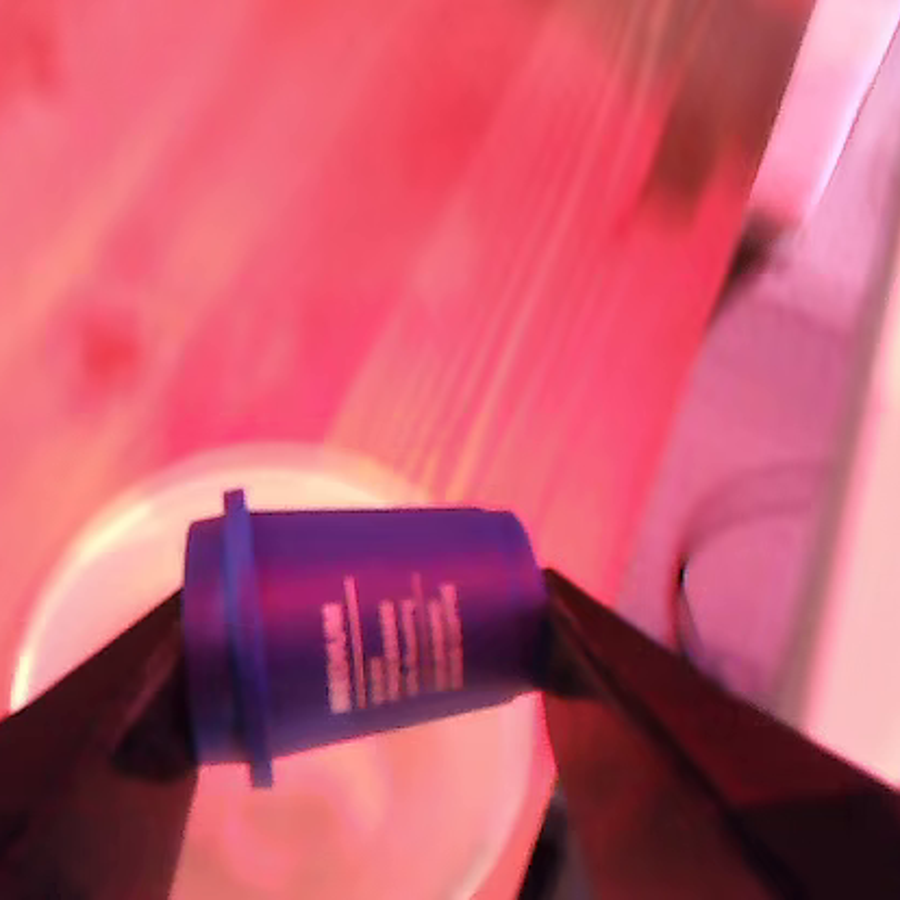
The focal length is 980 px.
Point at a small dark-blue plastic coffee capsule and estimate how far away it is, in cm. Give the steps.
Pixel: (335, 627)
Edge pixels: (184, 634), (540, 658)
Span in the image = sqrt((540 - 184)^2 + (658 - 634)^2) = 357 px
True span ≈ 4.1 cm
Distance from the camera = focal length * true span / span in the image = 980 * 4.1 / 357 = 11.3 cm
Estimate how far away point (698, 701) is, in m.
0.090
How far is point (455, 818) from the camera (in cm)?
16.1
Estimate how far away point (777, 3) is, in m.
0.363
